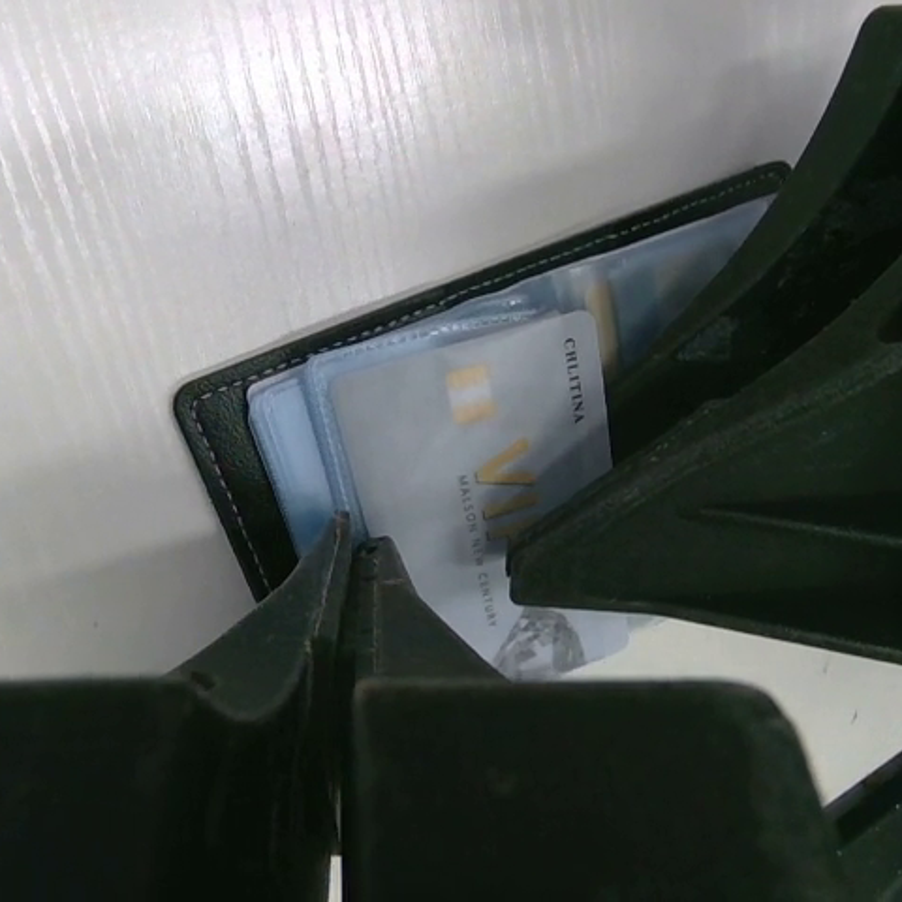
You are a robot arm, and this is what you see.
Robot, how far forward along the gripper's axis is the card holder @ (211, 404) from your fingertips?
1.5 cm
The card holder @ (211, 404), left or right of the fingertips, and how much?
1) 2.8 cm left
2) 2.8 cm right
1) 2.8 cm left
